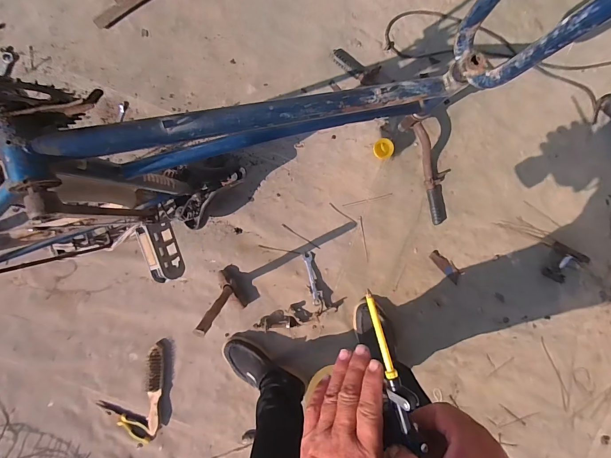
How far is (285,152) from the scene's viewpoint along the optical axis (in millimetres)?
918

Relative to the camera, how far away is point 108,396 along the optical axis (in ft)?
3.115

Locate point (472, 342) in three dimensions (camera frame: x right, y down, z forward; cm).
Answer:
(48.8, 33.2, 95.6)

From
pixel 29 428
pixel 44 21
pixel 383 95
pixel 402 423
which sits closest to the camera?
pixel 402 423

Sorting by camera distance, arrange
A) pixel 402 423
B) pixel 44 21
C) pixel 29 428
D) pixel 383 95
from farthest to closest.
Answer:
pixel 29 428 → pixel 44 21 → pixel 383 95 → pixel 402 423

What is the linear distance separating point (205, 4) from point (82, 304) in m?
0.891

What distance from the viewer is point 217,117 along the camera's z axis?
1.296 ft

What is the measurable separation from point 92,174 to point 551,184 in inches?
43.58

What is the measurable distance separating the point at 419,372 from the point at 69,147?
3.223ft

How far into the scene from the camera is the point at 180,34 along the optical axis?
0.884 metres

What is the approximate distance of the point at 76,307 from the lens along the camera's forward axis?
0.913m

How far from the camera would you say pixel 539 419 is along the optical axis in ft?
3.123

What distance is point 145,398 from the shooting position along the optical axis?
956mm

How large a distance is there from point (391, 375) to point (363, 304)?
63.5cm

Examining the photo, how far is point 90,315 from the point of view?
37.17 inches

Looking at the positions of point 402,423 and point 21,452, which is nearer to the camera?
point 402,423

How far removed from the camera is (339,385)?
1.087 ft

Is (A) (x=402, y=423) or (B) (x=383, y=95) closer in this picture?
(A) (x=402, y=423)

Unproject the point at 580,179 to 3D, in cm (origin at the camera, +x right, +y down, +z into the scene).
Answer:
(77.9, -14.1, 92.6)

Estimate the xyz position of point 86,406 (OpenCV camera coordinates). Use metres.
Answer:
(-0.629, 0.511, 0.939)

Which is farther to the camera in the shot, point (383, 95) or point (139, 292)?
point (139, 292)

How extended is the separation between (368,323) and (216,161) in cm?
61.4

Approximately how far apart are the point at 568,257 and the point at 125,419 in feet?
4.380
